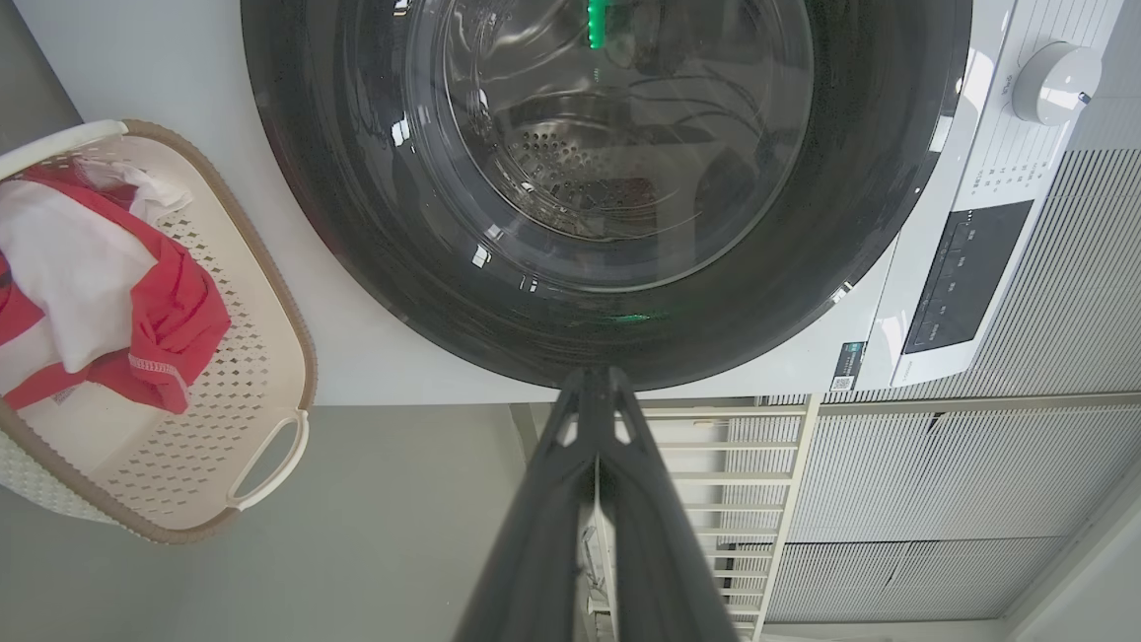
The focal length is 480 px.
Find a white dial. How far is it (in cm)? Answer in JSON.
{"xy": [1056, 82], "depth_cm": 34.8}
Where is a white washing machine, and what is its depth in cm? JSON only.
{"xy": [679, 168], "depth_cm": 43.7}
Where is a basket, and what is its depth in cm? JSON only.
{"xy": [127, 463], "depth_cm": 44.0}
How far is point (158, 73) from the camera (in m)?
0.41
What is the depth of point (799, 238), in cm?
41.8
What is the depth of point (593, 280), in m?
0.49
